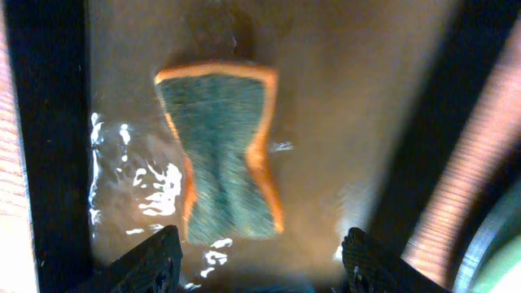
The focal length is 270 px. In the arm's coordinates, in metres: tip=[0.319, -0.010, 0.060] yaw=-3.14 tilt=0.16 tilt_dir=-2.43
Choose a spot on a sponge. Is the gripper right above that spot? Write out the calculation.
Sponge: pixel (216, 94)
Spot straight below the gripper: (249, 183)
Error right in the image ≈ -0.015 m
Error up in the image ≈ 0.045 m
Image right, in the arm's axes = (cos(yaw), sin(yaw)) = (cos(-3.14), sin(-3.14)) = (-1.000, -0.002)
Image up, in the arm's axes = (-sin(yaw), cos(yaw)) = (0.002, -1.000)
Move = error right × image right + error up × image up = -0.015 × (-1.000, -0.002) + 0.045 × (0.002, -1.000) = (0.015, -0.045) m
New position = tip + move = (0.319, -0.010) + (0.015, -0.045) = (0.334, -0.055) m
Distance to move = √(0.015² + (-0.045)²) = 0.047 m
Lined up (within 0.02 m)? 0.047 ≥ 0.02, so no
